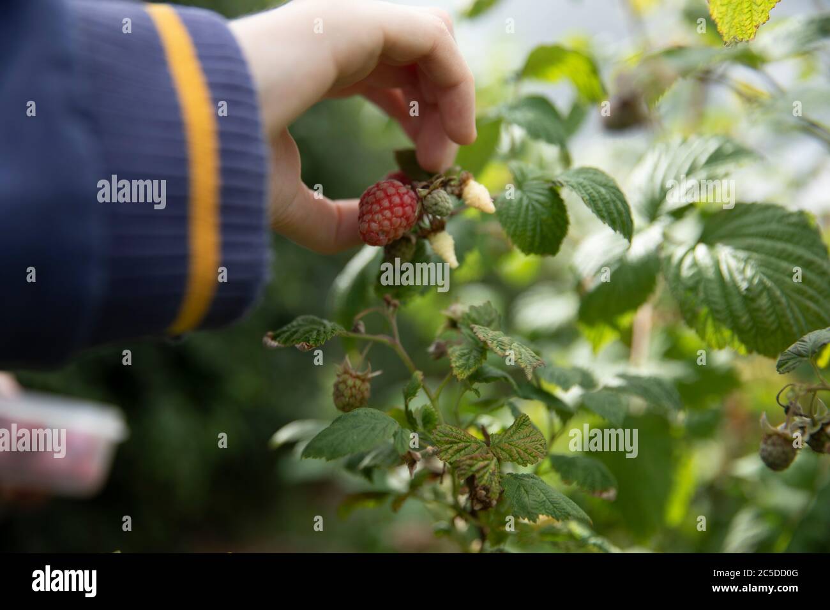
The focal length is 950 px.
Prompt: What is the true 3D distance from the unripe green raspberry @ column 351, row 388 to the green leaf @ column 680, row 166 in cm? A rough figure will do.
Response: Approximately 16 centimetres.

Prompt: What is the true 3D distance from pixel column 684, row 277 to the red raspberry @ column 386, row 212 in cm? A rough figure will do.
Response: Approximately 12 centimetres.

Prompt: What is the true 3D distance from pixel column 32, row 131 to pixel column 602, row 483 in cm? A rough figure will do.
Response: Approximately 21 centimetres.

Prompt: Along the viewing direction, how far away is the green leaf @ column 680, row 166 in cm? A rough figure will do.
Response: Approximately 37 centimetres.

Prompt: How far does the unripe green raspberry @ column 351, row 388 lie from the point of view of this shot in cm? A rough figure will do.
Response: Approximately 31 centimetres.

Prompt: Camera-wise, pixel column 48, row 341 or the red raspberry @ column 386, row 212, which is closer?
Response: Pixel column 48, row 341.

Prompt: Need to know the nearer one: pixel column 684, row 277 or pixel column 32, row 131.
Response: Pixel column 32, row 131.

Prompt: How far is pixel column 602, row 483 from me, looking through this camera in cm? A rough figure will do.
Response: Approximately 32 centimetres.

